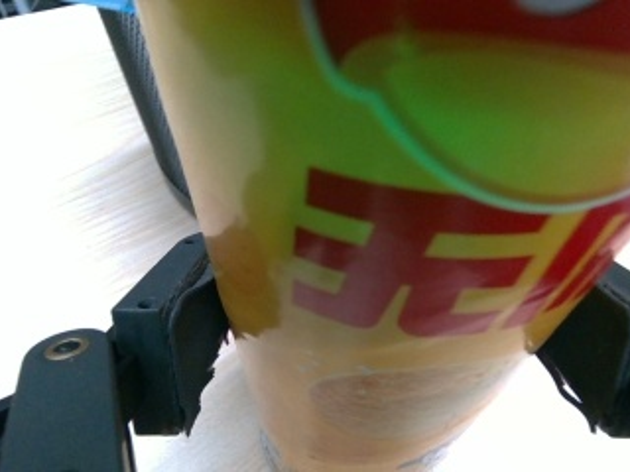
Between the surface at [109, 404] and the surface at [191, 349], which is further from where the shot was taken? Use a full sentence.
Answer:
Of the pair the surface at [191, 349] and the surface at [109, 404], the one farther out is the surface at [191, 349].
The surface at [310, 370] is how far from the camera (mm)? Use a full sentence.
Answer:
In this image, the depth of the surface at [310, 370] is roughly 68 millimeters.
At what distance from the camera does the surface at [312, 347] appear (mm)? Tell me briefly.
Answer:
The surface at [312, 347] is at a depth of 63 millimeters.
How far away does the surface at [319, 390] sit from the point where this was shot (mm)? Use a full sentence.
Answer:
The camera sees the surface at [319, 390] at a depth of 72 millimeters.
